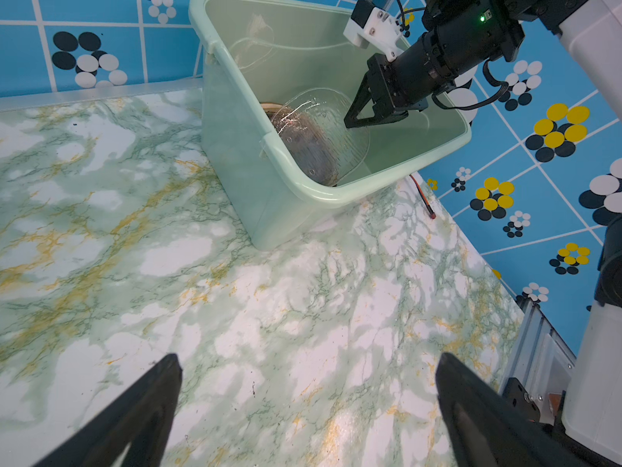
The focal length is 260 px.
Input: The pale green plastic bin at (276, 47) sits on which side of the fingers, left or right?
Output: Left
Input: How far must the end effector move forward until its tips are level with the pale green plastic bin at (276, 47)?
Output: Approx. 355 millimeters
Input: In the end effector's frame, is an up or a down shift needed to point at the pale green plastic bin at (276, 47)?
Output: Up
